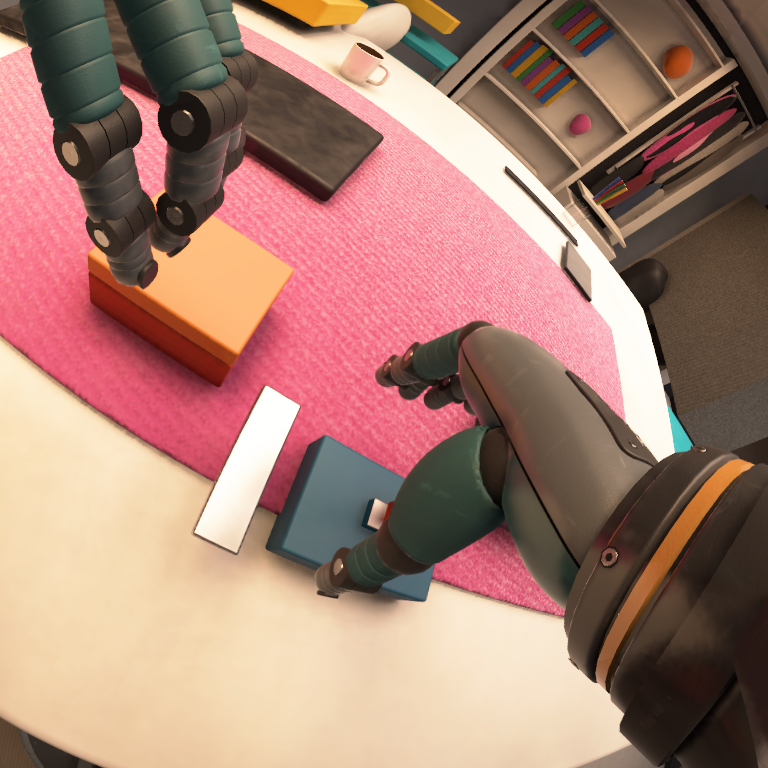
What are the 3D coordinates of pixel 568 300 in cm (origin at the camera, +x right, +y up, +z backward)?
(43.5, 19.7, -83.3)

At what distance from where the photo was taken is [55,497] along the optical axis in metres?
0.199

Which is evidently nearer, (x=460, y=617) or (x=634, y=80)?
(x=460, y=617)

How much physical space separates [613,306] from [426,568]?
129.4cm

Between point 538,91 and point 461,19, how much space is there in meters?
0.798

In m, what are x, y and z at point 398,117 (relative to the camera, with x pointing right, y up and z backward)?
(0.033, 0.606, -0.741)

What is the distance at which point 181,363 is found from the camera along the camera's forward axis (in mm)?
287

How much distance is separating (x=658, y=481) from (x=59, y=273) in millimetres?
393

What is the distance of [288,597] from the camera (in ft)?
0.898

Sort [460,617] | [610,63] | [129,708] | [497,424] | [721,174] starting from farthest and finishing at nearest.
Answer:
[721,174] → [610,63] → [460,617] → [129,708] → [497,424]

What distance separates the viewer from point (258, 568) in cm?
27.1

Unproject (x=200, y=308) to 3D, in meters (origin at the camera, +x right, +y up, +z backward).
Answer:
(-0.128, 0.053, -0.248)

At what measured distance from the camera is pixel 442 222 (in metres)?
0.616

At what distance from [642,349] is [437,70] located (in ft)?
4.670

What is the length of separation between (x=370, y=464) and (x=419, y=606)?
15.7 cm

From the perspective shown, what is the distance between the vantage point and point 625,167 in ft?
7.258

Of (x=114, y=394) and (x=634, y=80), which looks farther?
(x=634, y=80)

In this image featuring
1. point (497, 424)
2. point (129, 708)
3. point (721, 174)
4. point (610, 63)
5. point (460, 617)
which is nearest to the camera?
point (497, 424)

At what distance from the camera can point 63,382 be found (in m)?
0.224

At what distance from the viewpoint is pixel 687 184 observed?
210.2cm

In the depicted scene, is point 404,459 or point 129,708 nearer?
point 129,708

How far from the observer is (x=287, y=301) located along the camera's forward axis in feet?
1.226

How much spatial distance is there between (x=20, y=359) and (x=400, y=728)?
46.2 centimetres
